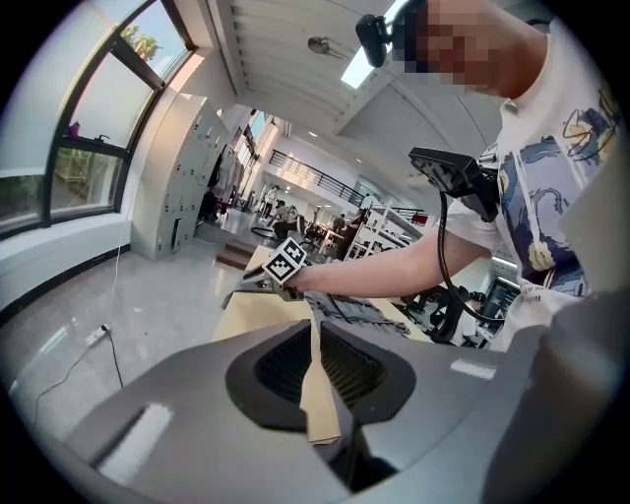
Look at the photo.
Let me know the depth of the table at [261, 315]. Report lengths in m. Tell me briefly.
0.39 m, roughly.
Depth estimate for point [423, 298], please. Report lengths in m. Answer in a sentence.
The depth is 2.50 m.
For my depth test, please say which of point [369, 216] and point [208, 310] is the farther object. Answer in a sentence.
Point [369, 216] is further away.
